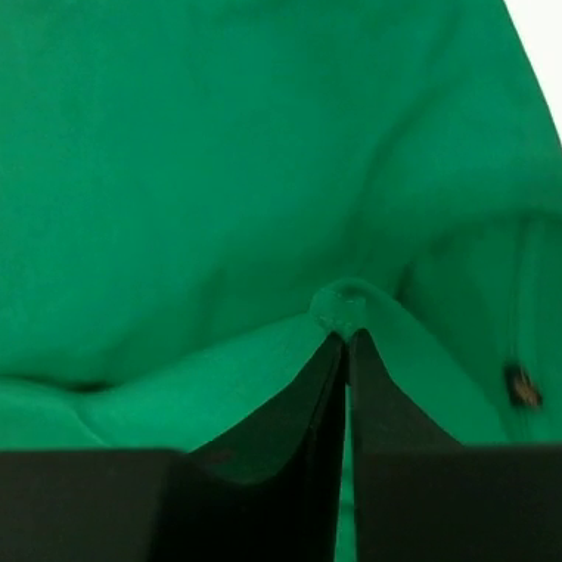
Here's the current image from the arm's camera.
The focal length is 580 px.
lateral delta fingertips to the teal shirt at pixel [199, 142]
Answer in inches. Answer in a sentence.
The off-center distance of the teal shirt from the gripper centerline is 2.7 inches to the left.

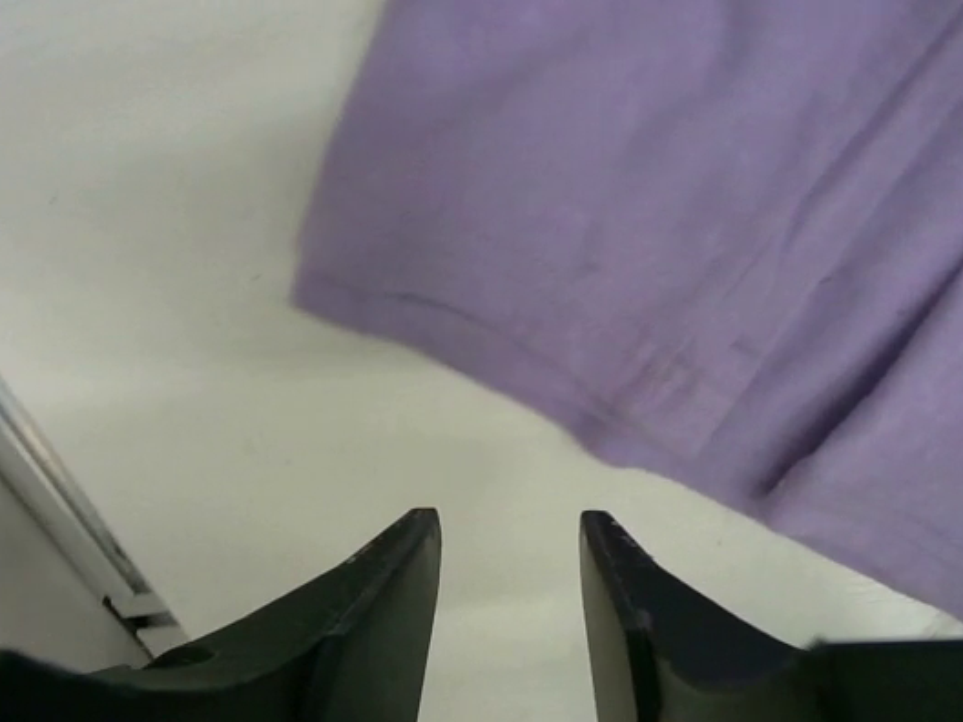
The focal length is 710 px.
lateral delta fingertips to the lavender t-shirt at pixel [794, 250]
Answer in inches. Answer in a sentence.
The off-center distance of the lavender t-shirt from the gripper centerline is 2.7 inches to the right.

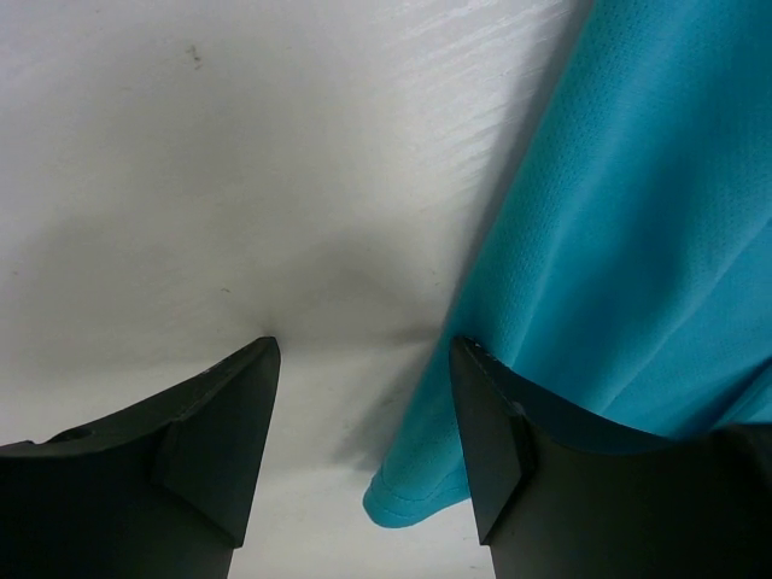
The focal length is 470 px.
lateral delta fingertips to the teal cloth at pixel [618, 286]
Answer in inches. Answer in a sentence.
The off-center distance of the teal cloth from the gripper centerline is 3.1 inches to the right.

